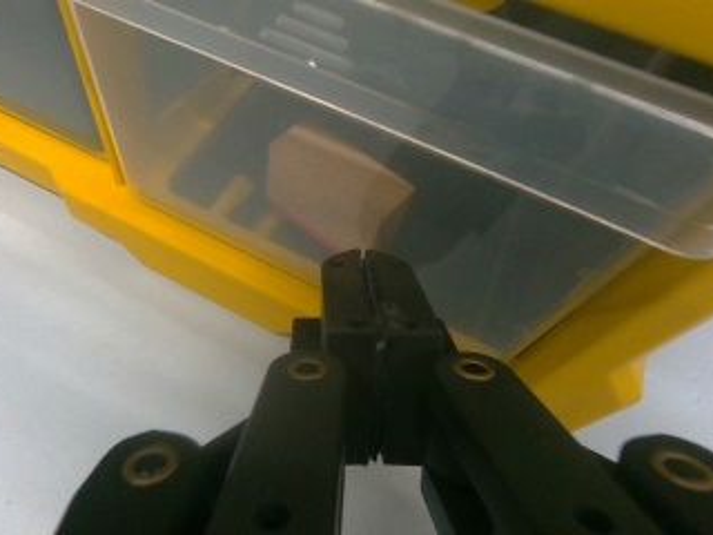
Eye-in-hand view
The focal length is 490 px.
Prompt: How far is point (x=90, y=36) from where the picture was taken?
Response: 9.7 centimetres, roughly.

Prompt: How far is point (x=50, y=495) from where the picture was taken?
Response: 11.1 centimetres, roughly.

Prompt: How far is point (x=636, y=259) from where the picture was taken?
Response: 8.3 centimetres, roughly.

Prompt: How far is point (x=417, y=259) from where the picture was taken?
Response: 8.9 centimetres, roughly.

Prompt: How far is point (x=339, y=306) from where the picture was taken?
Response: 8.3 centimetres, roughly.

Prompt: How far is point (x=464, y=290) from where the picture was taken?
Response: 8.9 centimetres, roughly.

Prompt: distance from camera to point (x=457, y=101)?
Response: It's about 7.0 centimetres away.

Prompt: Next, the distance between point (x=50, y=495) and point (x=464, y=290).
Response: It comes to 11.0 centimetres.

